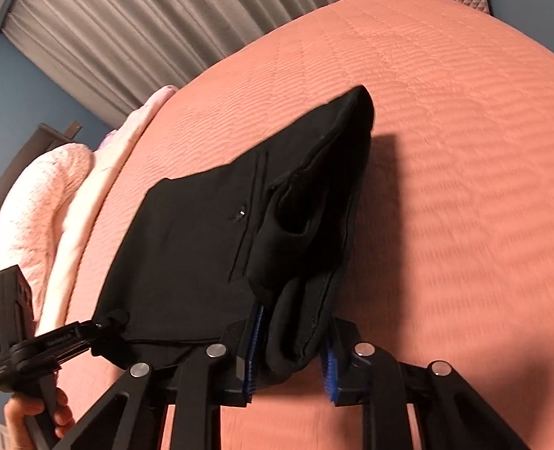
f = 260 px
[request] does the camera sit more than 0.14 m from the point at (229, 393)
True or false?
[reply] False.
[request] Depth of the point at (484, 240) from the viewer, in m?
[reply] Depth: 0.12 m.
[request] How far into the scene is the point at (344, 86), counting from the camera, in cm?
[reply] That's 28 cm.
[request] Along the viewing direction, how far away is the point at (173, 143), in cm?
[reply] Its depth is about 52 cm.
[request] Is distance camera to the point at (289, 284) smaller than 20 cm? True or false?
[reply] True.
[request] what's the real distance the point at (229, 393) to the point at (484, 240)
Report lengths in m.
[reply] Estimated: 0.15 m.
